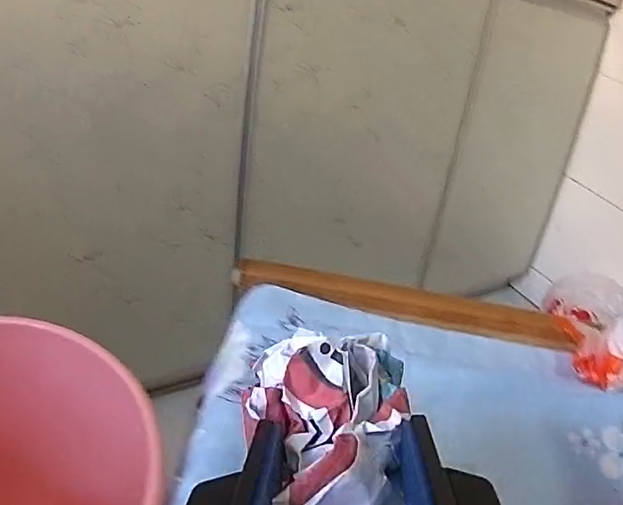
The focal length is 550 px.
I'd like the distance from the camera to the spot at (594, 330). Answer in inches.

13.3

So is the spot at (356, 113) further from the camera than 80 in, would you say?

no

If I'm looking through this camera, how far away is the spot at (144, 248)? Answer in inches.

28.1

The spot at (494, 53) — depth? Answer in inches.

33.4

